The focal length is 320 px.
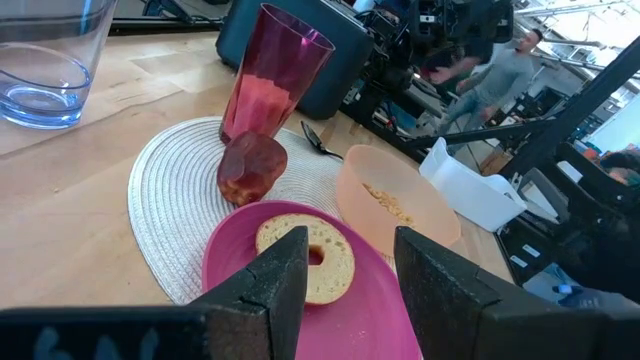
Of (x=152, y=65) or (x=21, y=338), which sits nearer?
(x=21, y=338)

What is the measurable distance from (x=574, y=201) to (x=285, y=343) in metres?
0.96

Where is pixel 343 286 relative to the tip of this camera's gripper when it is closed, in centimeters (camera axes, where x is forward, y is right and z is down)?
(17.1, 0.8, 7.1)

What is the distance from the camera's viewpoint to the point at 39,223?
0.22 metres

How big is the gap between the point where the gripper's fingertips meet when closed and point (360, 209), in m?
0.27

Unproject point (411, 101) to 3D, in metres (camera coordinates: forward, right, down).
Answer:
(0.731, 0.200, -0.184)

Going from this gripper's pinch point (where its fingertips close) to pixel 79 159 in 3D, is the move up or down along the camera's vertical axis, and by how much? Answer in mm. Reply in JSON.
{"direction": "up", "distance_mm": 39}

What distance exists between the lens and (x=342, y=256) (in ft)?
1.02

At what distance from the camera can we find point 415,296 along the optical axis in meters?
0.09

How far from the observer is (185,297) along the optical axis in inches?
8.98

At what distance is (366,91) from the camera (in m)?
0.73

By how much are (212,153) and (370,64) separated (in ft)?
1.49

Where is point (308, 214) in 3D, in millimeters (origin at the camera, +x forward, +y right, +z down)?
(335, -15, 32)

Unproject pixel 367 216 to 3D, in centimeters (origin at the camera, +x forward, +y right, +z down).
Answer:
(36.9, 5.1, 3.8)

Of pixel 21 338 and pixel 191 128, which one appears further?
pixel 191 128

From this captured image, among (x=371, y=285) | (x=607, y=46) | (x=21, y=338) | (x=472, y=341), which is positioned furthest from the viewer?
(x=607, y=46)

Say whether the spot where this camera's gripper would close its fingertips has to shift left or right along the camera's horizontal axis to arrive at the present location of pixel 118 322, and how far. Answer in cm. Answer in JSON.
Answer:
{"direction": "left", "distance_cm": 3.2}

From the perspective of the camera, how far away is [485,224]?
26.85 inches

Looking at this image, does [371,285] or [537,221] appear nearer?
[371,285]

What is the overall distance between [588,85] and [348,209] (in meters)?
0.63

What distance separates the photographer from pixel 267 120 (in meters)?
0.38

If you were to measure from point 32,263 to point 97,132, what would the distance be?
0.488 ft

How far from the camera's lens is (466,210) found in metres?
0.67

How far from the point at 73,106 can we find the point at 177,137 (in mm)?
96

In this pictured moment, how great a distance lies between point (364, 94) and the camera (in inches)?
29.07

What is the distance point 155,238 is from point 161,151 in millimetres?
112

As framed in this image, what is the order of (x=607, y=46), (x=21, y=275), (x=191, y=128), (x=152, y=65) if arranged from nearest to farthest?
(x=21, y=275), (x=191, y=128), (x=152, y=65), (x=607, y=46)
